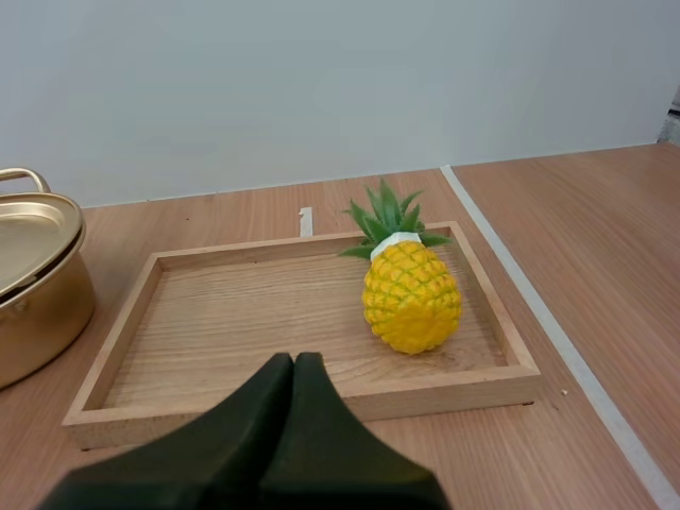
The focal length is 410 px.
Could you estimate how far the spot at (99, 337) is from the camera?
30.8 cm.

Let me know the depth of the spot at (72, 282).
29.0 cm.

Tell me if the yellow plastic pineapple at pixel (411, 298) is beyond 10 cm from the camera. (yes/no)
Yes.

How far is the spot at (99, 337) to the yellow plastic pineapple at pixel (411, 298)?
23.9 cm.

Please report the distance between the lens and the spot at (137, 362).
27.2 cm.

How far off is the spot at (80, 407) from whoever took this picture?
22.9 cm.

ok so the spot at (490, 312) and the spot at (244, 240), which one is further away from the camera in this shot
The spot at (244, 240).

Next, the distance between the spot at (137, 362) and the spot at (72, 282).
7.9 cm.

